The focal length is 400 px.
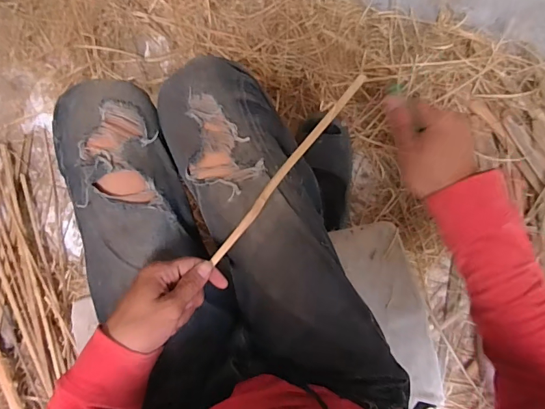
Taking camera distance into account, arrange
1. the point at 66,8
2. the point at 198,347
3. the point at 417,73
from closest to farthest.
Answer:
the point at 198,347
the point at 417,73
the point at 66,8

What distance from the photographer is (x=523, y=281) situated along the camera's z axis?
16.01 inches

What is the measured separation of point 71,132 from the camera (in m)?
0.442

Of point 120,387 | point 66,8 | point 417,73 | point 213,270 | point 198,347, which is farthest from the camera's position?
point 66,8

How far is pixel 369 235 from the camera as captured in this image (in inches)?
27.80

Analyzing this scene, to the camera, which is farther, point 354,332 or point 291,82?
point 291,82

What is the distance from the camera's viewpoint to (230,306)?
524 millimetres

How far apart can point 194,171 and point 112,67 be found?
0.696m

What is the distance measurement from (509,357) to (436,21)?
0.804m

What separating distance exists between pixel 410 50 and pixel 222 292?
71.9 cm

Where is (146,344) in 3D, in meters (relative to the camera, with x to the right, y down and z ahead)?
(-0.120, 0.134, 0.382)

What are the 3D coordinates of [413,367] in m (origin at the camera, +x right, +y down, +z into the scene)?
(0.232, 0.268, 0.656)

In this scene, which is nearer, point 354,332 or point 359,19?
point 354,332

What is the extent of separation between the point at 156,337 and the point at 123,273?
0.103 meters

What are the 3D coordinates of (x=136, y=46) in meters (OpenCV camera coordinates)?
(-0.338, -0.389, 1.012)

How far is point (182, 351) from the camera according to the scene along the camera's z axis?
49.8 cm

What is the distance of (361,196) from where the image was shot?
925 millimetres

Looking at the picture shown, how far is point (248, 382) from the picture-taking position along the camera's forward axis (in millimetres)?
457

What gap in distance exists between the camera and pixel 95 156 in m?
0.433

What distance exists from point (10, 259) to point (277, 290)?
28.30 inches

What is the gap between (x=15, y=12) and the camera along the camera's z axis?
99.9cm

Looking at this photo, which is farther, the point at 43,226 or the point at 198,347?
the point at 43,226

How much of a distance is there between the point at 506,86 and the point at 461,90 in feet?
0.432
